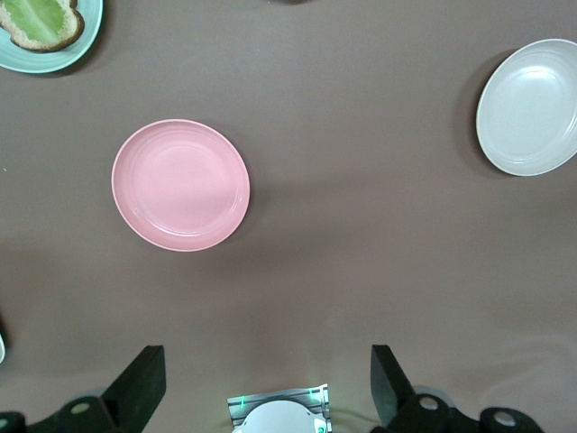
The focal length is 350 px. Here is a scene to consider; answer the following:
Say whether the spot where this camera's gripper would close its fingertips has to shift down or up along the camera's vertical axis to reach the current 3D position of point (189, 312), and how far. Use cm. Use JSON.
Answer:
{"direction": "down", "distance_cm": 9.7}

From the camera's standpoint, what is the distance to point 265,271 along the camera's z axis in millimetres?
591

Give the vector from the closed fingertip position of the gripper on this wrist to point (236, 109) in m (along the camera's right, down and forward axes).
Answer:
(-0.069, -0.224, 0.344)

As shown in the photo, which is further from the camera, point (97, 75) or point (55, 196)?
point (55, 196)

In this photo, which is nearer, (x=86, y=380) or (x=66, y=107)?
(x=66, y=107)

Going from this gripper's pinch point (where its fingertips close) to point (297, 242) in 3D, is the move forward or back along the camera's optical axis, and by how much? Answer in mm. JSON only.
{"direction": "forward", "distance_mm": 415}

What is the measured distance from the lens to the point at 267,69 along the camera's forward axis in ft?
1.62

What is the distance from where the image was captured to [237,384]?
65.9cm

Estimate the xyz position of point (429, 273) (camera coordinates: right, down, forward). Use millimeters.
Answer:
(245, 95, 619)

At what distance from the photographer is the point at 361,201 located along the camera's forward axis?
0.57m

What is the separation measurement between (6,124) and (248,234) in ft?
1.23

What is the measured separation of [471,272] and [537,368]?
28.7 centimetres

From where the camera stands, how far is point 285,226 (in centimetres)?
57.0

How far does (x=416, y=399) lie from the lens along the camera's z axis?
0.11 m

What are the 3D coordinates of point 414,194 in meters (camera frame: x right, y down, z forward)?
(0.201, -0.042, 0.570)

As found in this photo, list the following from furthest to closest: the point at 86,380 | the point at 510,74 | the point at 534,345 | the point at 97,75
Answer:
the point at 534,345 → the point at 86,380 → the point at 510,74 → the point at 97,75

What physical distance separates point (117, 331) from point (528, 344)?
77.9cm

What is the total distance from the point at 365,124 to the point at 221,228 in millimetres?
274

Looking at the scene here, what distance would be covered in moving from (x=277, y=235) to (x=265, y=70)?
251 millimetres

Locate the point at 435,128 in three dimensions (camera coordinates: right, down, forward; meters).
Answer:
(0.222, -0.142, 0.539)

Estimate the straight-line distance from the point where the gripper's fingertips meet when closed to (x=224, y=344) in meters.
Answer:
0.50

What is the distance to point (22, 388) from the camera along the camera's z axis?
2.038 ft

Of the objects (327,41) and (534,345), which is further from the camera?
(534,345)

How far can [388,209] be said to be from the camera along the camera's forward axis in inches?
22.60

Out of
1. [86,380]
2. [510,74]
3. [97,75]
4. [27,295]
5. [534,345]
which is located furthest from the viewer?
[534,345]

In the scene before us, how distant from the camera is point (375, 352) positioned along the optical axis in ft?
0.45

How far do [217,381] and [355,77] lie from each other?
1.900 ft
